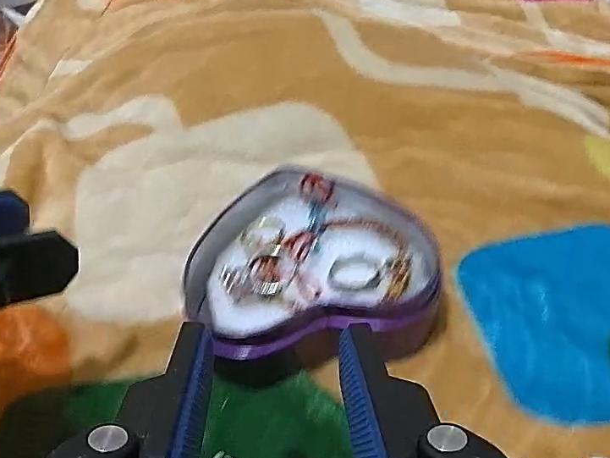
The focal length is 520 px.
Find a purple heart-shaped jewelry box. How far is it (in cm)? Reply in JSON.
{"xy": [306, 195], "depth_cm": 24.7}
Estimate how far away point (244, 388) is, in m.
0.197
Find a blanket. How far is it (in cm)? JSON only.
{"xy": [452, 65], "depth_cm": 33.4}
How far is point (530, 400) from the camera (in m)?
0.169
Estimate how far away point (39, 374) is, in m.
0.213
